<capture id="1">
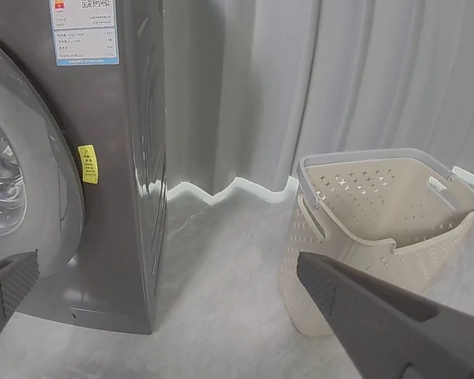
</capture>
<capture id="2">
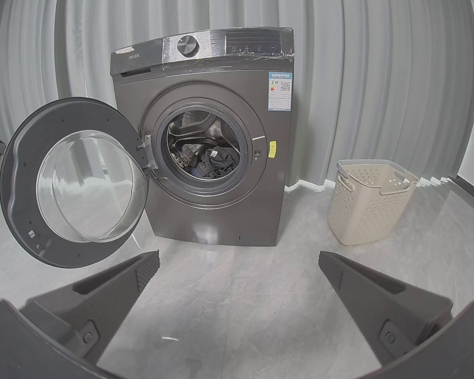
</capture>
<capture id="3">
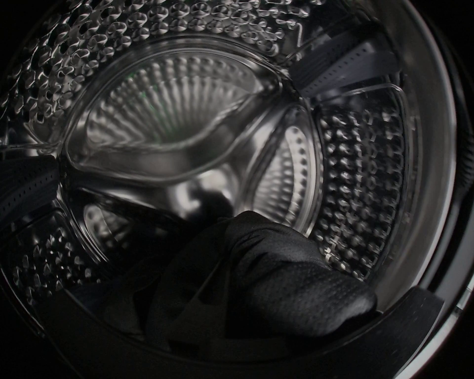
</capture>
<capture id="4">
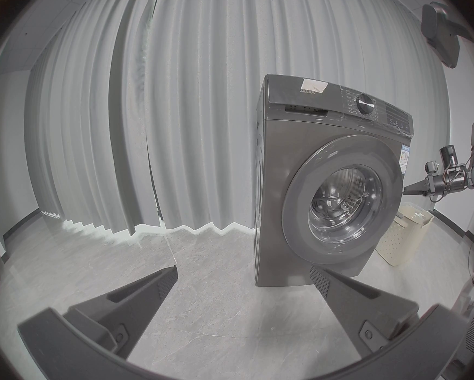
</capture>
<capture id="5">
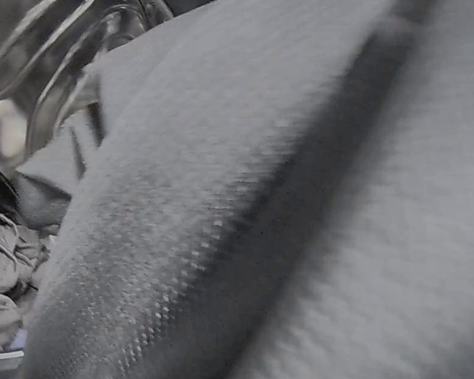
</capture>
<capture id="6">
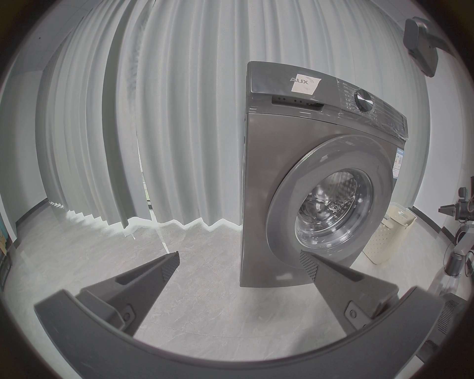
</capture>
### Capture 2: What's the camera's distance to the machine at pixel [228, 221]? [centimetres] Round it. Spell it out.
seventy-one centimetres

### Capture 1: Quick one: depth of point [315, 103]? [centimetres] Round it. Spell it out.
ninety-two centimetres

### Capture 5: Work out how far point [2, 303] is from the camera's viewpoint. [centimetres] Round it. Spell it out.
twenty-one centimetres

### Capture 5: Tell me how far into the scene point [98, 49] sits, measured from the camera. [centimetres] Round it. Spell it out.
thirty-nine centimetres

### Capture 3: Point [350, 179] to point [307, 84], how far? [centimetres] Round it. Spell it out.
nineteen centimetres

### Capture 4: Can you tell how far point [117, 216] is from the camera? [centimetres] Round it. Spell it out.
eighty-six centimetres

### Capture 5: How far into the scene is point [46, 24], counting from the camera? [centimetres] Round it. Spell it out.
thirty-three centimetres

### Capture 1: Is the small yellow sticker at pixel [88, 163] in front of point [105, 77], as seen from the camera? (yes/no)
no

